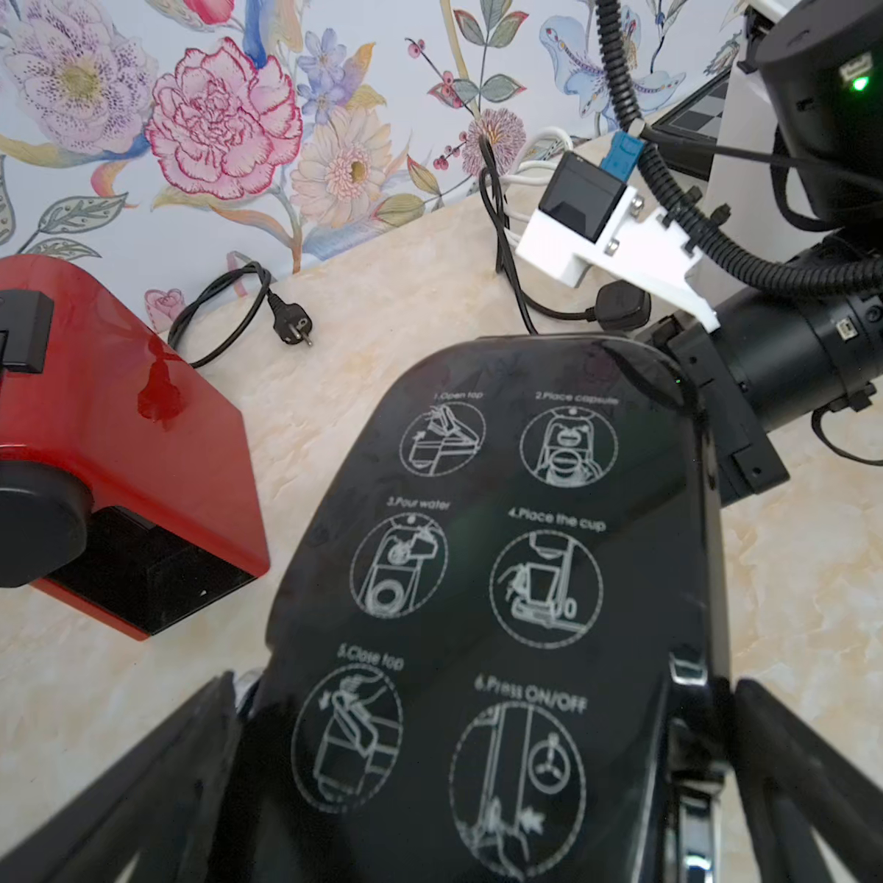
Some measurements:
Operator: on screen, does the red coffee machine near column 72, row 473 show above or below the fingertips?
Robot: Above
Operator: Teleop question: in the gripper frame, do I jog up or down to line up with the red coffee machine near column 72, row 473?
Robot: Down
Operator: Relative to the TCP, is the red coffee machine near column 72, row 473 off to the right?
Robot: No
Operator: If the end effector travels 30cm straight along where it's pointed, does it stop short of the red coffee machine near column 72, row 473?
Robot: No
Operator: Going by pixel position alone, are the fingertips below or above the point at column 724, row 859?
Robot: Above
